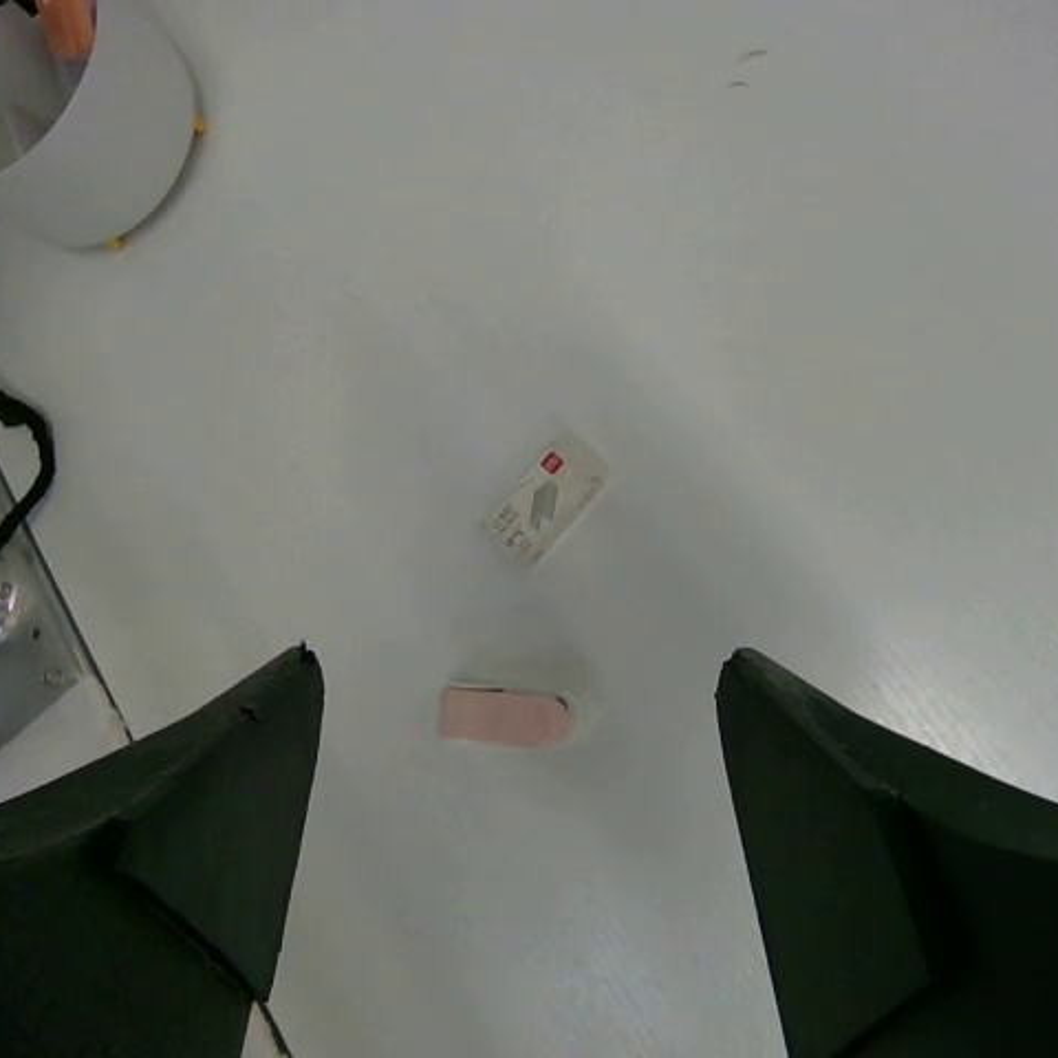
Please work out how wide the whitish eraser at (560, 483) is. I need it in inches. 1.2 inches
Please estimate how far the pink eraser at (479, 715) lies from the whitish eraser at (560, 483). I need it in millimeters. 113 millimeters
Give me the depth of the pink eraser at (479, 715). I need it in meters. 0.382 meters
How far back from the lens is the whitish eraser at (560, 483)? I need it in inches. 16.0 inches
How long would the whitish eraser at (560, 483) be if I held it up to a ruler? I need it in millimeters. 63 millimeters
